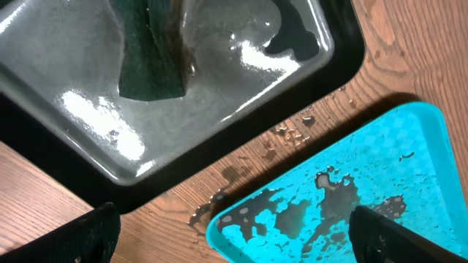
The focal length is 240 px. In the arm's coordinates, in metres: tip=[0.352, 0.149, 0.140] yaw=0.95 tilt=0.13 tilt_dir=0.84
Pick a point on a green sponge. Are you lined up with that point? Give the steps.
Green sponge: at (150, 62)
Going straight down, the gripper lands at: (214, 99)
Error right in the image: about -0.047 m
Error up in the image: about 0.039 m
Image right, in the arm's axes = (cos(yaw), sin(yaw)) = (cos(0.95), sin(0.95)) = (0.582, 0.813)
Image up, in the arm's axes = (-sin(yaw), cos(yaw)) = (-0.813, 0.582)
Move = error right * image right + error up * image up = -0.047 * (0.582, 0.813) + 0.039 * (-0.813, 0.582) = (-0.059, -0.016) m
Target = tip + move = (0.352, 0.149) + (-0.059, -0.016) = (0.293, 0.133) m
Distance to move = sqrt((-0.059)^2 + (-0.016)^2) = 0.061 m
Lined up (within 0.02 m)? 0.061 >= 0.02, so no
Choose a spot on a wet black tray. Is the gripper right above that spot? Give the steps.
Wet black tray: at (194, 102)
Going straight down, the gripper lands at: (214, 99)
Error right in the image: about -0.018 m
Error up in the image: about -0.003 m
Image right, in the arm's axes = (cos(yaw), sin(yaw)) = (cos(0.95), sin(0.95)) = (0.582, 0.813)
Image up, in the arm's axes = (-sin(yaw), cos(yaw)) = (-0.813, 0.582)
Move = error right * image right + error up * image up = -0.018 * (0.582, 0.813) + (-0.003) * (-0.813, 0.582) = (-0.008, -0.016) m
Target = tip + move = (0.352, 0.149) + (-0.008, -0.016) = (0.344, 0.133) m
Distance to move = sqrt((-0.008)^2 + (-0.016)^2) = 0.018 m
Lined up (within 0.02 m)? 0.018 < 0.02, so yes
